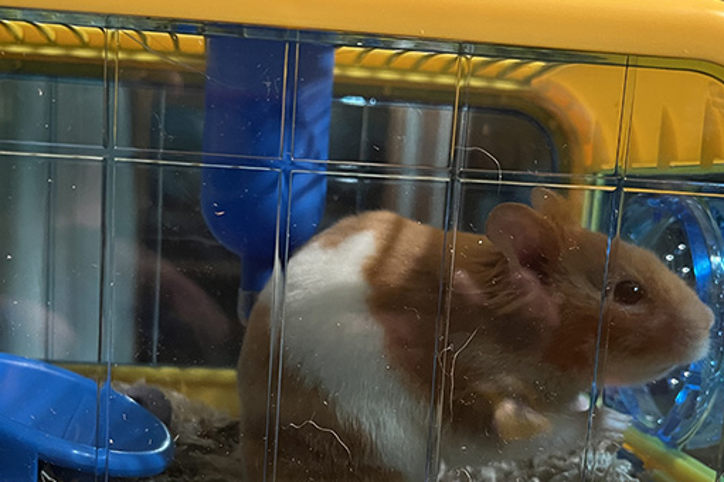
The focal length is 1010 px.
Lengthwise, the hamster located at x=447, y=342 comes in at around 12.3 centimetres.
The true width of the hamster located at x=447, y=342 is 6.7 centimetres.
